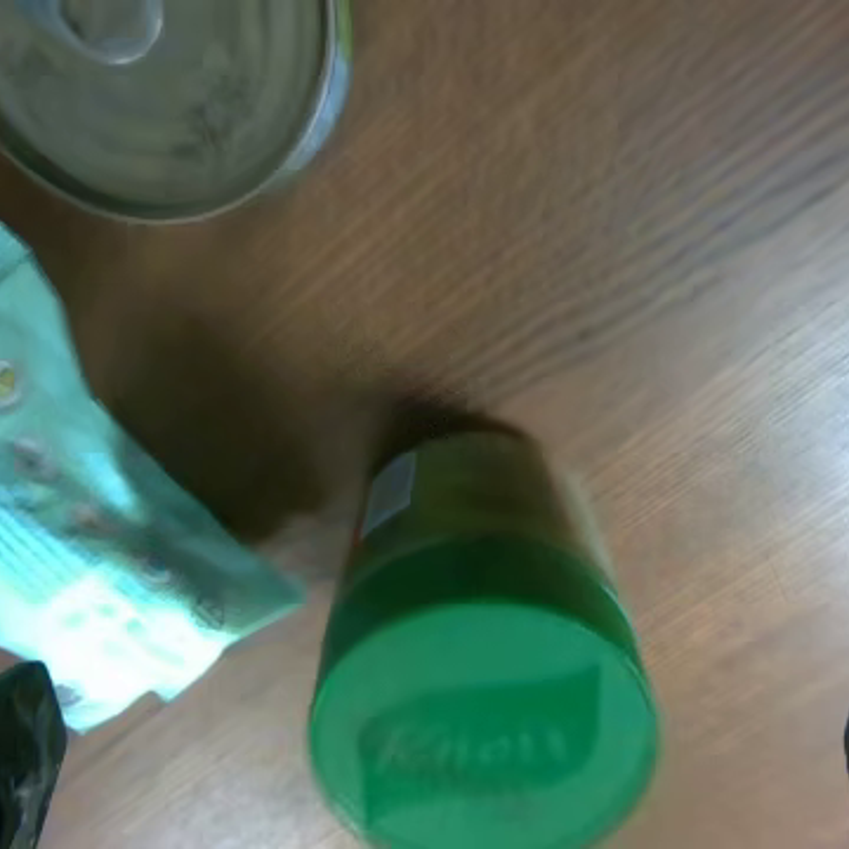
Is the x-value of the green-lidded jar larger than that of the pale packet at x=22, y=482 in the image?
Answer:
yes
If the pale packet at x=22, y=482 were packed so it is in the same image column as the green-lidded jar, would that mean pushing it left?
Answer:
no
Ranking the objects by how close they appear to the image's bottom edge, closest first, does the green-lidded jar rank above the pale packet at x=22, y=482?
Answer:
yes
